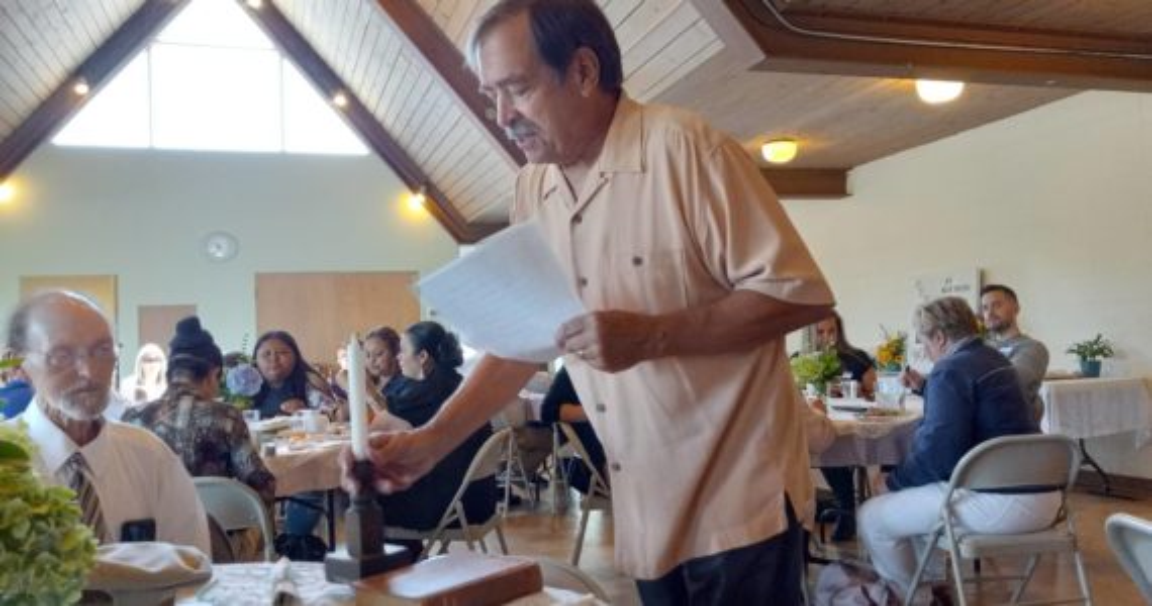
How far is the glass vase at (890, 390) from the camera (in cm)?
462.5
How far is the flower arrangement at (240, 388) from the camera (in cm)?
513.3
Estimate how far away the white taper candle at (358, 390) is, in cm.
109.5
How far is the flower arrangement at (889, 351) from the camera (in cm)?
580.1
